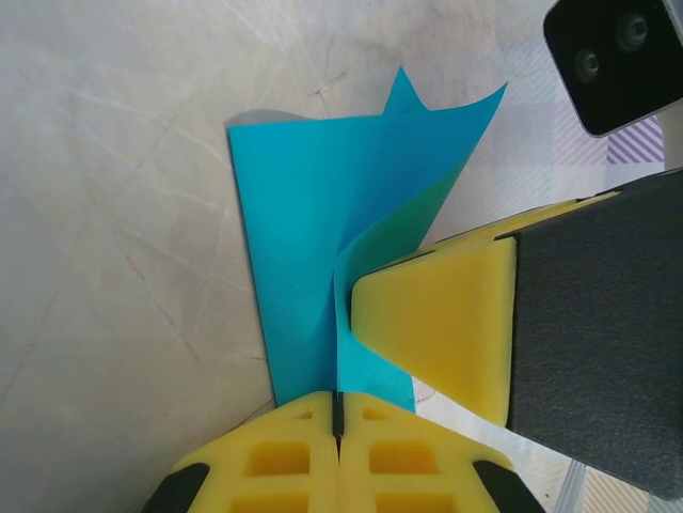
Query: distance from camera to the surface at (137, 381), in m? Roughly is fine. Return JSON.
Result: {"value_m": 0.06}
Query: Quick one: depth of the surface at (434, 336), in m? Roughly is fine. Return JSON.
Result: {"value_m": 0.08}
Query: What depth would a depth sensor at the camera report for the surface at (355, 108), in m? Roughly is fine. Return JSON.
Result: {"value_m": 0.10}
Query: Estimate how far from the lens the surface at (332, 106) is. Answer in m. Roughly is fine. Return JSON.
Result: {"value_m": 0.09}
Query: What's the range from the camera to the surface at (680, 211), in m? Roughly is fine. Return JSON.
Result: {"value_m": 0.07}
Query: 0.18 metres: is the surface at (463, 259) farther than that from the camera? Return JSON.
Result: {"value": false}
